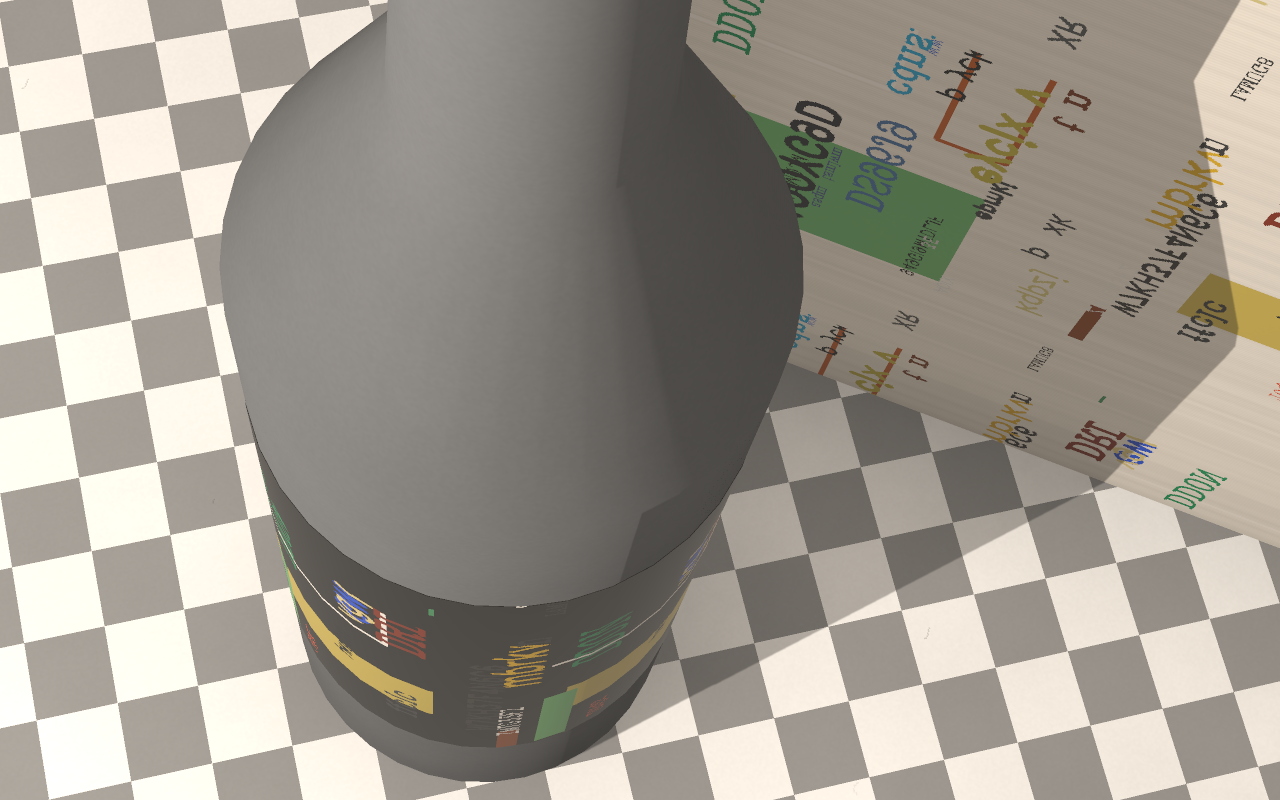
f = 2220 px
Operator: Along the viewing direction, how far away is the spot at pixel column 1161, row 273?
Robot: Approx. 38.9 centimeters
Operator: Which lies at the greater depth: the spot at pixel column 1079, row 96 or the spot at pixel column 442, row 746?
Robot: The spot at pixel column 442, row 746
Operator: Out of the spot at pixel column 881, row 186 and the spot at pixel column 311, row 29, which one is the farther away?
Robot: The spot at pixel column 311, row 29
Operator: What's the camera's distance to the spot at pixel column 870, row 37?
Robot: Approx. 35.3 centimeters
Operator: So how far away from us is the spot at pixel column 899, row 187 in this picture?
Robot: Approx. 39.5 centimeters
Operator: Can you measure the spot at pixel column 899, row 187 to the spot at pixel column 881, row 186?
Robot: Approx. 0.4 centimeters
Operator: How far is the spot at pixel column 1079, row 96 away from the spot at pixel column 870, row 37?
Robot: Approx. 3.4 centimeters
